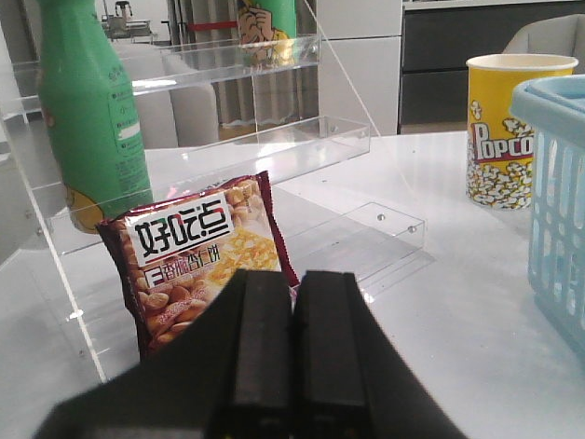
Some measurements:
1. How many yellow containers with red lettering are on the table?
There is one yellow container with red lettering.
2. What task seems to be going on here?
Picking up or placing a snack bag
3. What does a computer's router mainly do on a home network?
Passes data between devices and the internet
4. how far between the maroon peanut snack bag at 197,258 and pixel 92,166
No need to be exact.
106 mm
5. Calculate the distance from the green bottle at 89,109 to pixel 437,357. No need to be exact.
316 mm
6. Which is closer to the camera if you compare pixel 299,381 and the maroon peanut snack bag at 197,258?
Pixel 299,381
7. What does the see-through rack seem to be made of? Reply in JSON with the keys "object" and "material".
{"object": "see-through rack", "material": "clear plastic"}
